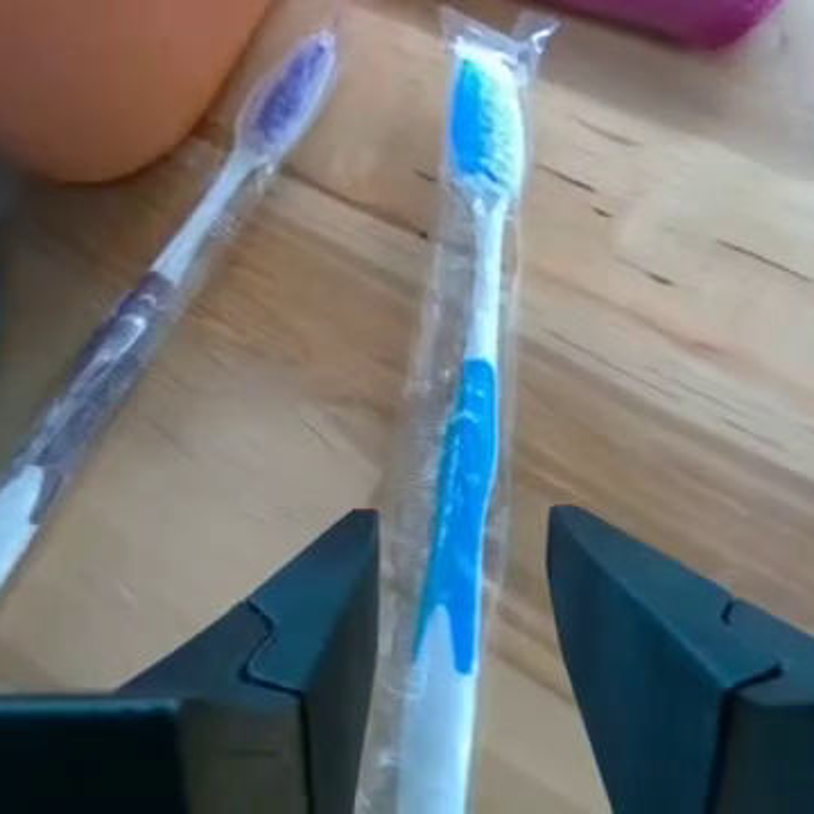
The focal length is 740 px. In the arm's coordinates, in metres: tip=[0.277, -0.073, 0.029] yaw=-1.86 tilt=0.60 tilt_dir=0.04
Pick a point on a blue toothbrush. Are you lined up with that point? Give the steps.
Blue toothbrush: at (464, 430)
Going straight down, the gripper lands at: (501, 537)
Gap right in the picture ≈ -0.006 m
Gap up in the picture ≈ 0.021 m
Picture right, in the arm's axes = (cos(yaw), sin(yaw)) = (cos(-1.86), sin(-1.86)) = (-0.285, -0.958)
Picture up, in the arm's axes = (-sin(yaw), cos(yaw)) = (0.958, -0.285)
Move = gap right × picture right + gap up × picture up = -0.006 × (-0.285, -0.958) + 0.021 × (0.958, -0.285) = (0.022, 0.000) m
Target = tip + move = (0.277, -0.073) + (0.022, 0.000) = (0.299, -0.073) m
Distance to move = √(0.022² + 0.000²) = 0.022 m
Lined up (within 0.02 m)? 0.022 ≥ 0.02, so no
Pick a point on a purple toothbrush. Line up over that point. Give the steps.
Purple toothbrush: at (132, 371)
Going straight down, the gripper lands at: (501, 537)
Gap right in the picture ≈ -0.082 m
Gap up in the picture ≈ 0.036 m
Picture right, in the arm's axes = (cos(yaw), sin(yaw)) = (cos(-1.86), sin(-1.86)) = (-0.285, -0.958)
Picture up, in the arm's axes = (-sin(yaw), cos(yaw)) = (0.958, -0.285)
Move = gap right × picture right + gap up × picture up = -0.082 × (-0.285, -0.958) + 0.036 × (0.958, -0.285) = (0.058, 0.068) m
Target = tip + move = (0.277, -0.073) + (0.058, 0.068) = (0.335, -0.005) m
Distance to move = √(0.058² + 0.068²) = 0.089 m
Lined up to begin with (within 0.02 m)? 0.089 ≥ 0.02, so no
